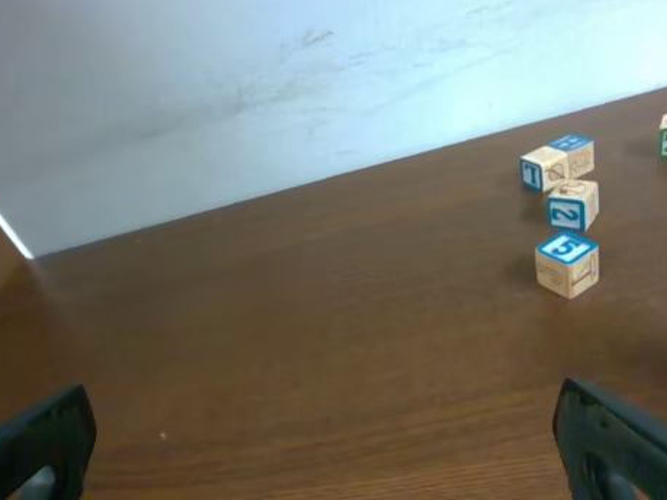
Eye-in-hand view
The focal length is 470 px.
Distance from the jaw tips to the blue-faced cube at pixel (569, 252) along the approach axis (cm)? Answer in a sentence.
The gripper's remaining advance to be level with the blue-faced cube at pixel (569, 252) is 21.3 cm.

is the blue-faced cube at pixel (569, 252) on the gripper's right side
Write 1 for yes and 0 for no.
1

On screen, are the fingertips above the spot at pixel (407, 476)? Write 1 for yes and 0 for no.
1.

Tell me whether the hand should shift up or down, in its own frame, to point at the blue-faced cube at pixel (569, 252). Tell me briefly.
Shift down.

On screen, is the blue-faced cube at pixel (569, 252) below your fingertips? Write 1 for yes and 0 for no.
0.

